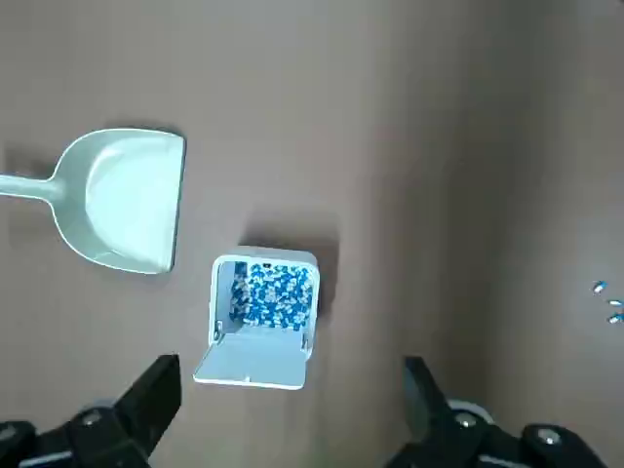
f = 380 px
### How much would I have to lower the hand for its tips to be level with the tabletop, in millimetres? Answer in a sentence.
The fingertips are 483 mm off the tabletop.

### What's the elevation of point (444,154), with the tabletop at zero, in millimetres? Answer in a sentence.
Measured up from the tabletop, point (444,154) is at 0 mm.

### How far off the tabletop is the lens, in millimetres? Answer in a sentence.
The camera is 631 mm above the tabletop.

